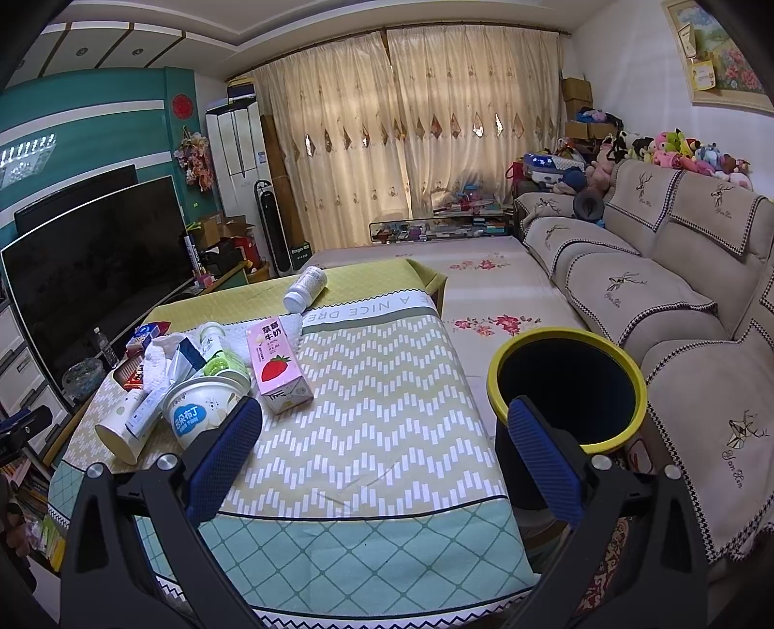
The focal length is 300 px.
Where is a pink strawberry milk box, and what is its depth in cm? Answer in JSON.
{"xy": [276, 365], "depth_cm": 30.0}
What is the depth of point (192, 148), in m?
1.868
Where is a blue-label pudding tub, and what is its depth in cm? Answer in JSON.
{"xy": [195, 413], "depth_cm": 20.6}
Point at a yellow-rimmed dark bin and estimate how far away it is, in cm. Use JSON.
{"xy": [566, 387], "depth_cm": 41.8}
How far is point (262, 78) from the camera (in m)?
2.135
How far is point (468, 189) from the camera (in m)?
2.607
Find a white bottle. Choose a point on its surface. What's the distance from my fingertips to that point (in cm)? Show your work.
Where the fingertips would meet: at (386, 399), depth ≈ 12.9 cm
White bottle: at (304, 287), depth ≈ 47.7 cm
Forward = object depth - fingertip depth = 47.7 - 12.9 = 34.8 cm
Right of the fingertips ≈ -13.2 cm
Down from the fingertips ≈ -8.5 cm
Distance = √(forward² + right² + down²) = √(34.8² + (-13.2)² + (-8.5)²) = 38.2 cm
